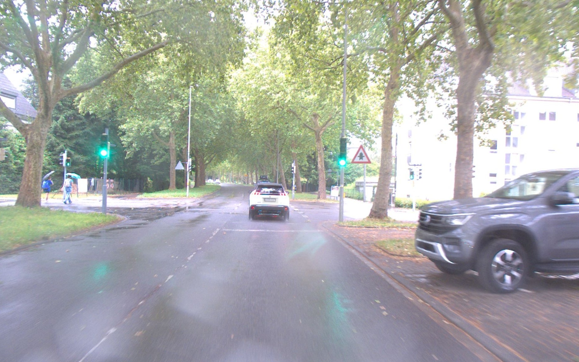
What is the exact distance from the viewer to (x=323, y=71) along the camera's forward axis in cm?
2852

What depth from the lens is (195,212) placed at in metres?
25.0

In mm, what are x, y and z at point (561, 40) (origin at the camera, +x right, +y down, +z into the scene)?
(4711, -2324, 8713)

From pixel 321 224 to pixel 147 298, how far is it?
43.6 feet

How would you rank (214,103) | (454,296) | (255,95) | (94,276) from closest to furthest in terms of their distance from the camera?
(454,296), (94,276), (255,95), (214,103)

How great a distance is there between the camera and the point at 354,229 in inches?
673

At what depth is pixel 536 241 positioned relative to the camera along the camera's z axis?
24.2ft

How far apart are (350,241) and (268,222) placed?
7823 millimetres

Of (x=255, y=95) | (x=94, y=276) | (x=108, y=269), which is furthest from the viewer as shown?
(x=255, y=95)

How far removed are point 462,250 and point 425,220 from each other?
867 millimetres

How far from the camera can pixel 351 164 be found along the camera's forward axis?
65.9 ft

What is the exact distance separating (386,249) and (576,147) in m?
44.2

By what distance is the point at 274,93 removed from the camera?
3845 centimetres

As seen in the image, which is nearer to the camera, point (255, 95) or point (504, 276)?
point (504, 276)

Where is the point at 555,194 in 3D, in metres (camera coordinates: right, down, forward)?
(3.96, 0.19, 7.50)

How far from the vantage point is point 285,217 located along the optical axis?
69.9 feet

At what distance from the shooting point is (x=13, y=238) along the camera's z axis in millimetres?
11734

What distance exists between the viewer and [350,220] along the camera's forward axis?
22.3m

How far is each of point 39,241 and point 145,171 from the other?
52872 millimetres

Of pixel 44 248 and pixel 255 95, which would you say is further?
pixel 255 95

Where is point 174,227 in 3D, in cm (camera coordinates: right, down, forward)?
(-382, 148, 1685)

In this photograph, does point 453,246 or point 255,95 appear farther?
point 255,95

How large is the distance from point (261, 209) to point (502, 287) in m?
14.4
